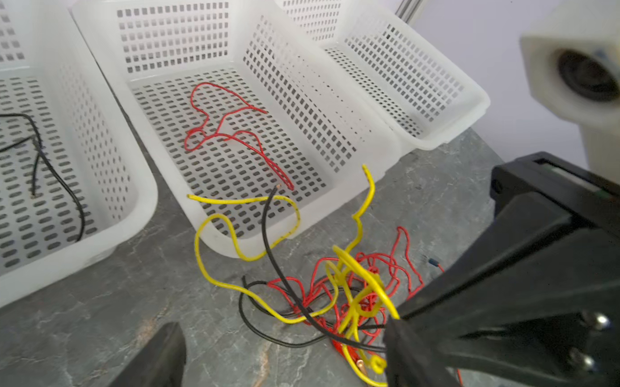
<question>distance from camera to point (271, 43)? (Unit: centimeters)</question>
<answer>That's 44.4 centimeters.</answer>
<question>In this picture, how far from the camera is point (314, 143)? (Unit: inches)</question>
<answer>Its depth is about 17.4 inches.</answer>
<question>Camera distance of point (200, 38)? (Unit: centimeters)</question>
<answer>Around 43.0 centimeters.</answer>
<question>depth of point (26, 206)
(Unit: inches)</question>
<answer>The depth is 10.6 inches.</answer>
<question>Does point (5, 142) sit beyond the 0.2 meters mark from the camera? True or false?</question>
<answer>true</answer>
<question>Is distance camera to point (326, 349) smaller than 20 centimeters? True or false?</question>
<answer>false</answer>
